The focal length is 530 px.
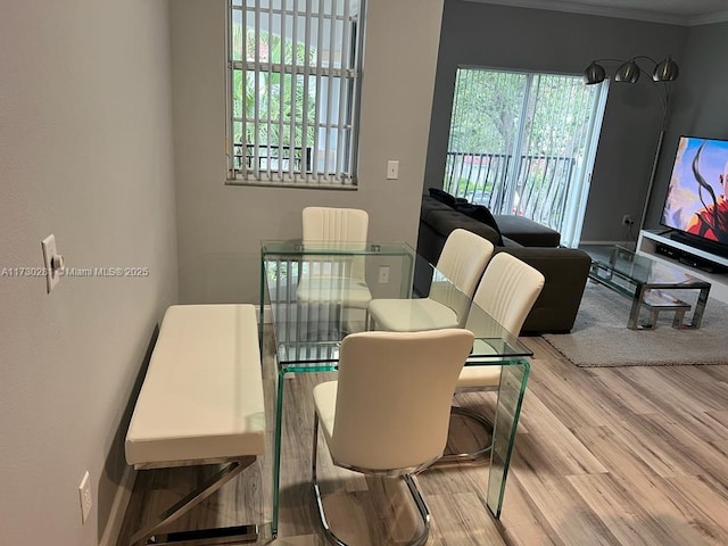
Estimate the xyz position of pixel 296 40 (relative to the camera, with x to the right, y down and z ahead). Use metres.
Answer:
(-0.40, -1.36, 3.12)

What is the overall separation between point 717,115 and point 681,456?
14.6ft

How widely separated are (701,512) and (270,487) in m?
1.74

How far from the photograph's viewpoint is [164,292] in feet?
9.11

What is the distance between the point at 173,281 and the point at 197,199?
0.52 m

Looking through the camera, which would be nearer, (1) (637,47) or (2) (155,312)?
(2) (155,312)

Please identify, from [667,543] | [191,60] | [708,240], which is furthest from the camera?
[708,240]

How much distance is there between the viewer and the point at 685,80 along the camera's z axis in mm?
5902

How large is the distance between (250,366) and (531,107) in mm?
4919

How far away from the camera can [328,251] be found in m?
2.97

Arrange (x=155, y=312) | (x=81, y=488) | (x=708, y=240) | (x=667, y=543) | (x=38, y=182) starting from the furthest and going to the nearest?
(x=708, y=240), (x=155, y=312), (x=667, y=543), (x=81, y=488), (x=38, y=182)

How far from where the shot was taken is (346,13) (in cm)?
314

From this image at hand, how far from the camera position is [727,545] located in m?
1.99

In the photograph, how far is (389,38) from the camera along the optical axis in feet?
10.2

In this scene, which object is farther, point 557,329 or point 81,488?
point 557,329

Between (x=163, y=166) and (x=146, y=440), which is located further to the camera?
(x=163, y=166)

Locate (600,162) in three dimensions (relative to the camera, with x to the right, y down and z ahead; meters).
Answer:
(2.72, -1.28, 6.12)

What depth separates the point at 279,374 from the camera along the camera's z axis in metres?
1.72

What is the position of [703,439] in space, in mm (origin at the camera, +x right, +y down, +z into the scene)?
(1691, 830, 2646)

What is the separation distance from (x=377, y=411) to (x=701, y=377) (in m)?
2.69

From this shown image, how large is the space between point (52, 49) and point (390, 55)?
2.29m

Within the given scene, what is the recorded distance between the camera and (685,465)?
2434 millimetres

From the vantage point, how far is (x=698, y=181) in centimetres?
526
